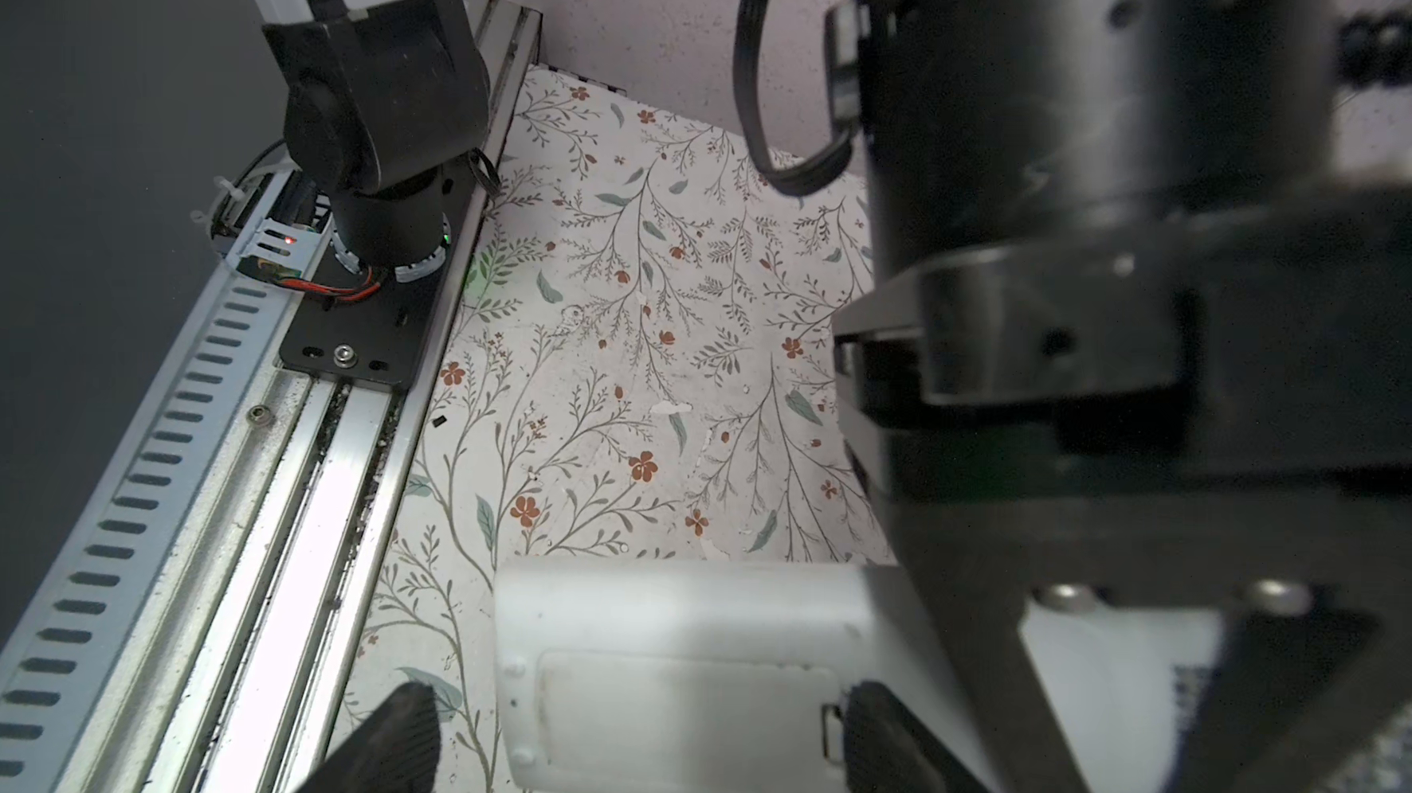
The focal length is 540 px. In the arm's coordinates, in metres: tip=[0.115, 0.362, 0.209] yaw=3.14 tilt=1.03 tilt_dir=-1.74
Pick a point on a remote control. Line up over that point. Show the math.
Remote control: pixel (676, 687)
Going straight down, the gripper lands at: (621, 716)
Gap right in the picture ~ 0.009 m
Gap up in the picture ~ 0.005 m
Picture right, in the arm's axes = (cos(yaw), sin(yaw)) = (cos(3.14), sin(3.14)) = (-1.000, 0.002)
Picture up, in the arm's axes = (-sin(yaw), cos(yaw)) = (-0.002, -1.000)
Move = gap right * picture right + gap up * picture up = 0.009 * (-1.000, 0.002) + 0.005 * (-0.002, -1.000) = (-0.009, -0.005) m
Goal = tip + move = (0.115, 0.362) + (-0.009, -0.005) = (0.106, 0.357) m
Distance to move = sqrt((-0.009)**2 + (-0.005)**2) = 0.010 m
Lined up to begin with (within 0.02 m)? 0.010 < 0.02, so yes
